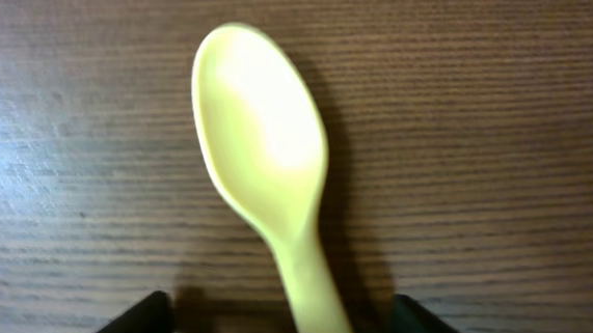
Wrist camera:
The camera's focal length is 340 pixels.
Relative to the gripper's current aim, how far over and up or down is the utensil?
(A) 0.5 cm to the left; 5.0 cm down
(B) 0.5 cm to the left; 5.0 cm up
B
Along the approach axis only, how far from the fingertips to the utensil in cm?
1.5 cm
